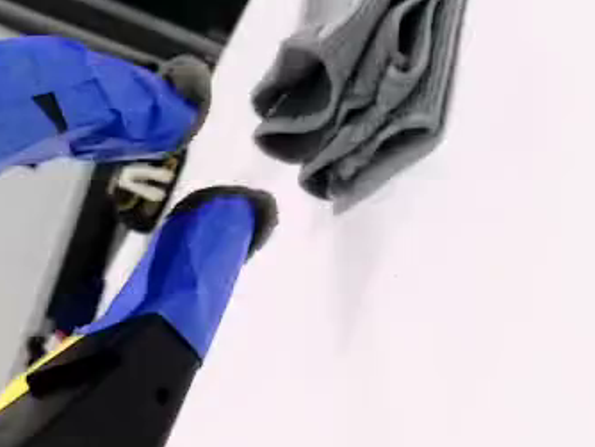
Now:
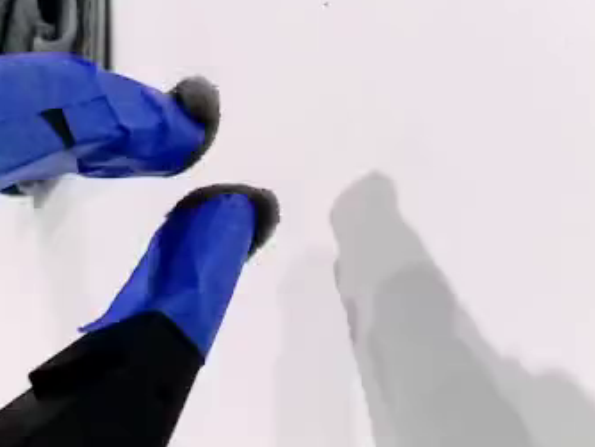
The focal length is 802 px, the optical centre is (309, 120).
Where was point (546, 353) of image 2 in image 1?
out of view
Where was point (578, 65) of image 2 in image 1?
out of view
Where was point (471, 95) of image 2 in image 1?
out of view
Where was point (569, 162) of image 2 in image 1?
out of view
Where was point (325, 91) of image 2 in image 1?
out of view
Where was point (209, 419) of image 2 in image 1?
out of view
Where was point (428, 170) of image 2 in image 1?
out of view
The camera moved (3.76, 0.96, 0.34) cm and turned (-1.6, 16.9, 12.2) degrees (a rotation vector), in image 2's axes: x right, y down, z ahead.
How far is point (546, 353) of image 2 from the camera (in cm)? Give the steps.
Match in image 1: out of view, so can't triangulate
Depth by eye ≈ 12.2 cm
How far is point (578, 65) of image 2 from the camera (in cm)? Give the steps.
Match in image 1: out of view, so can't triangulate
Depth by eye ≈ 12.5 cm
